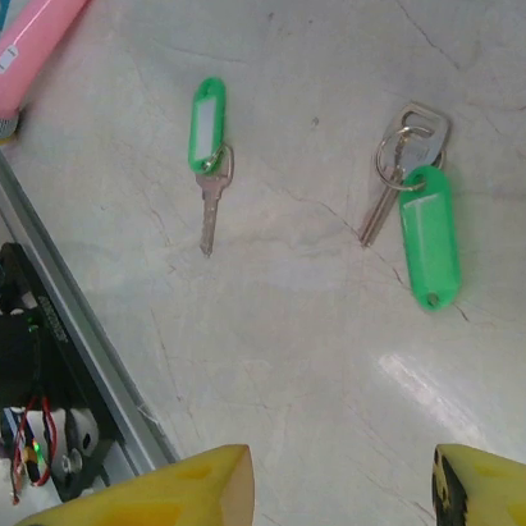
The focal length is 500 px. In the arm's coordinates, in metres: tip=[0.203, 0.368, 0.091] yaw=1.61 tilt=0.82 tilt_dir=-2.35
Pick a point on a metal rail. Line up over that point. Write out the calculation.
Metal rail: pixel (71, 292)
Where the gripper would land: (492, 413)
Gap right in the picture ≈ -0.283 m
Gap up in the picture ≈ 0.056 m
Picture right, in the arm's axes = (cos(yaw), sin(yaw)) = (cos(1.61), sin(1.61)) = (-0.039, 0.999)
Picture up, in the arm's axes = (-sin(yaw), cos(yaw)) = (-0.999, -0.039)
Move = gap right × picture right + gap up × picture up = -0.283 × (-0.039, 0.999) + 0.056 × (-0.999, -0.039) = (-0.045, -0.285) m
Goal = tip + move = (0.203, 0.368) + (-0.045, -0.285) = (0.158, 0.083) m
Distance to move = √((-0.045)² + (-0.285)²) = 0.289 m
Lined up before moving (within 0.02 m)? 0.289 ≥ 0.02, so no
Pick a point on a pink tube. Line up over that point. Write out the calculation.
Pink tube: pixel (26, 49)
Where the gripper would land: (492, 413)
Gap right in the picture ≈ -0.304 m
Gap up in the picture ≈ 0.223 m
Picture right, in the arm's axes = (cos(yaw), sin(yaw)) = (cos(1.61), sin(1.61)) = (-0.039, 0.999)
Picture up, in the arm's axes = (-sin(yaw), cos(yaw)) = (-0.999, -0.039)
Move = gap right × picture right + gap up × picture up = -0.304 × (-0.039, 0.999) + 0.223 × (-0.999, -0.039) = (-0.211, -0.312) m
Goal = tip + move = (0.203, 0.368) + (-0.211, -0.312) = (-0.008, 0.056) m
Distance to move = √((-0.211)² + (-0.312)²) = 0.377 m
Lined up before moving (within 0.02 m)? 0.377 ≥ 0.02, so no
